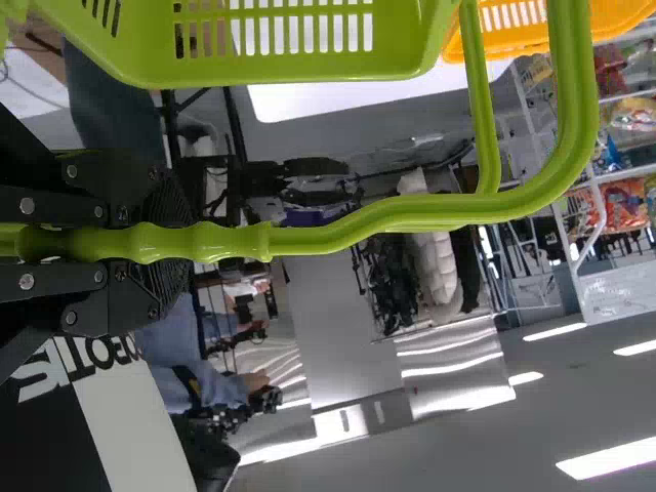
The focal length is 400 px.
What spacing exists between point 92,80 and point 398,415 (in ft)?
12.024

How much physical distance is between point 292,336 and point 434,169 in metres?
2.177

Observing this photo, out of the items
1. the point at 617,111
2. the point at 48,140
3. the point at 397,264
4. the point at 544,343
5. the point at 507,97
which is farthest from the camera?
the point at 544,343

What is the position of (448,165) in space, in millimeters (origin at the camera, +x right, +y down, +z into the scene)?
(1220, -772, 4050)

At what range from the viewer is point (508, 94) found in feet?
9.082

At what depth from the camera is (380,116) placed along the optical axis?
279.4cm

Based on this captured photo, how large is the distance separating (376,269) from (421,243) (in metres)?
0.450

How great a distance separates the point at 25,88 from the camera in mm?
1598

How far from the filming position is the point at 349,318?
477.9 cm

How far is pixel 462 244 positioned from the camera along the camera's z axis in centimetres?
341.6

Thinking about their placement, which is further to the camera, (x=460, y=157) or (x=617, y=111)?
(x=460, y=157)

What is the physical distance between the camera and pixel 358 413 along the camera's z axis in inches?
147.95

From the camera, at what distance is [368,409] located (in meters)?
3.766

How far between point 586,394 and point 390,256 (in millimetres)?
2815

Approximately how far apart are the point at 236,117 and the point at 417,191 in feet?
6.223

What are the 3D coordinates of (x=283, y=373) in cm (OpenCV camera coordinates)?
(-41.5, 124.8, 381.4)

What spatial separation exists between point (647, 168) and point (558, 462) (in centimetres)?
252.4

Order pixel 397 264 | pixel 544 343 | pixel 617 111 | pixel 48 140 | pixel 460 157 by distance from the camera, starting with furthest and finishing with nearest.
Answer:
pixel 544 343 → pixel 460 157 → pixel 397 264 → pixel 48 140 → pixel 617 111

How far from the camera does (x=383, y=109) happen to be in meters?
2.705

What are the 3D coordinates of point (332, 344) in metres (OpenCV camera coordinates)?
(0.064, 1.215, 4.759)

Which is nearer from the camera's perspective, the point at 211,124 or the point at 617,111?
the point at 617,111

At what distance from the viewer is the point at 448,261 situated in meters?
3.287

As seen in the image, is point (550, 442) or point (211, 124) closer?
point (211, 124)
